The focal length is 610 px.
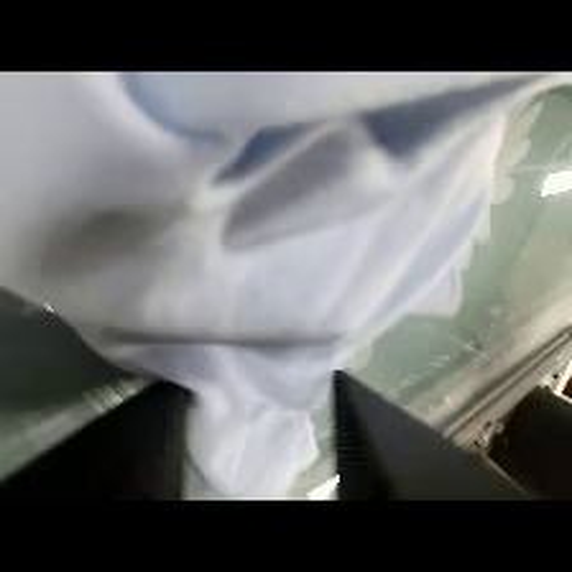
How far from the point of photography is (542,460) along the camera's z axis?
1.474 feet

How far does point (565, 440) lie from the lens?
0.449 metres

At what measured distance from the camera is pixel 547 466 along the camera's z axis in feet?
1.465
